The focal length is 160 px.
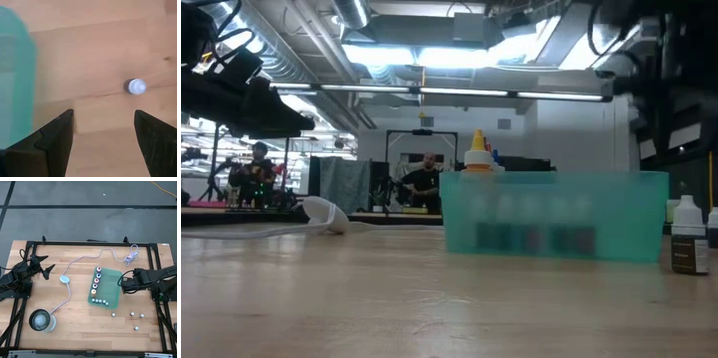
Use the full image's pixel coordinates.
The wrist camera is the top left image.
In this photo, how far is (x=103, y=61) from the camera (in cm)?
21.0

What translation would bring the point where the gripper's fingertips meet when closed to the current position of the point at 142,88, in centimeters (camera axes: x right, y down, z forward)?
(4.8, -1.8, 7.4)

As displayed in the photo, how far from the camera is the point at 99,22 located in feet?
0.682

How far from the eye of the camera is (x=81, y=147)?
21.7cm

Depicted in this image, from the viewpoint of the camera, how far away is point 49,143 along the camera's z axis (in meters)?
0.061

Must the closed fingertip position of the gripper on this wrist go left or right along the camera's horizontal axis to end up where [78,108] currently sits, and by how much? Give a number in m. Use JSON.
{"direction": "left", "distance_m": 0.027}

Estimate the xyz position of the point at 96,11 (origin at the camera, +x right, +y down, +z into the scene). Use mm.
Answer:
(11, -99, 207)

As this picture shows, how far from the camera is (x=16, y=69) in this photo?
0.214 meters

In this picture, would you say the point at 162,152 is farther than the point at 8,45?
No

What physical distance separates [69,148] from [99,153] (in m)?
0.136

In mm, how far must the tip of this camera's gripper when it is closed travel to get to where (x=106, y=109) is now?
106

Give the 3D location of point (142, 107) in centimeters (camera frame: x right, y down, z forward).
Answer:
(7.2, 2.5, 21.3)

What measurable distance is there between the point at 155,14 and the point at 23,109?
0.211m

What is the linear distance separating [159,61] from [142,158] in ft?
0.434

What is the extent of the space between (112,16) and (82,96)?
4.29 inches

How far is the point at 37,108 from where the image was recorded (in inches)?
8.50

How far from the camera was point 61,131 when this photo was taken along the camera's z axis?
7.4 cm

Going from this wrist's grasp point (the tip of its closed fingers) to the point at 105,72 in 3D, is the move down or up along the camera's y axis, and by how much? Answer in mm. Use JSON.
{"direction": "up", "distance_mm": 39}

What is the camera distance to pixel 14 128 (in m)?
0.218

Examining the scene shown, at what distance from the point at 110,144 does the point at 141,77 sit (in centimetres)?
9.8

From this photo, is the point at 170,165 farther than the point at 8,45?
No

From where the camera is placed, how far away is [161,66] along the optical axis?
0.687 ft

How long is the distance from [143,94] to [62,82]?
0.353 ft

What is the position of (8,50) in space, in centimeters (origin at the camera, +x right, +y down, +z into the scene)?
(-10.4, -4.9, 21.3)
